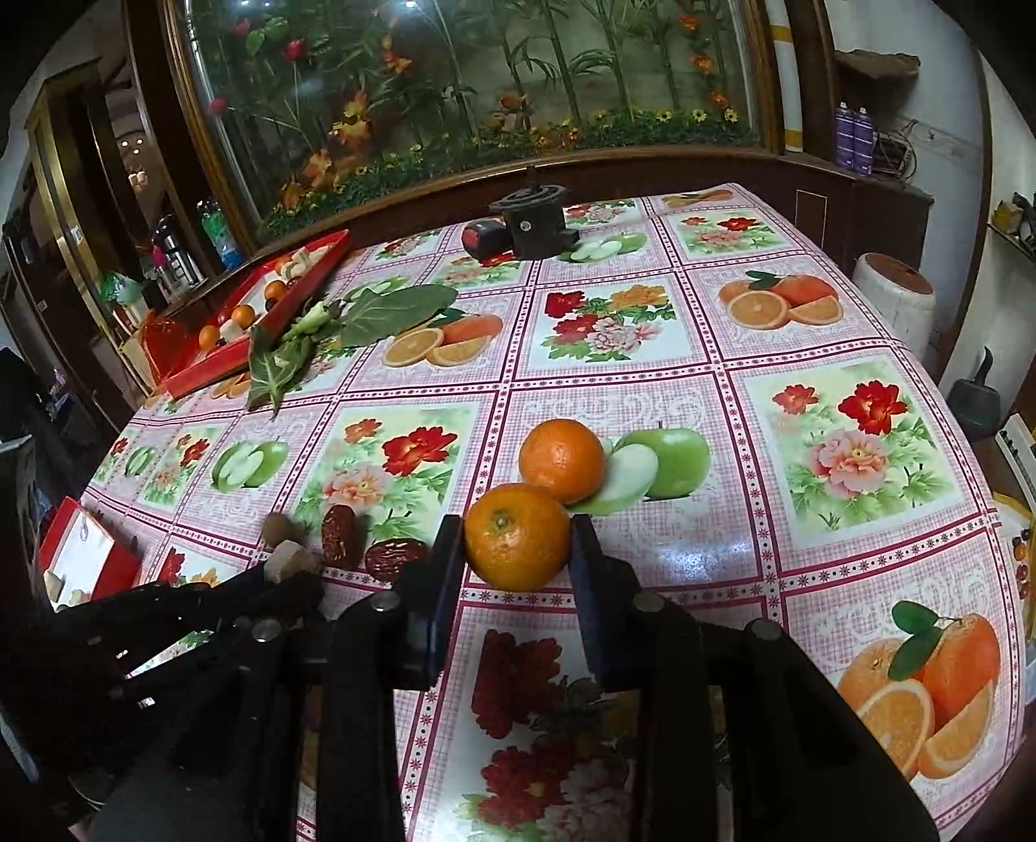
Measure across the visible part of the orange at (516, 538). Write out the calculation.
True size ≈ 3.2 cm
Edge pixels: (516, 483), (516, 591)
Size in the image = 591 - 483 = 108 px
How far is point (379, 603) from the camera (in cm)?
7.5
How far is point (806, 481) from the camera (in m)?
0.133
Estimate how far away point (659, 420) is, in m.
0.184
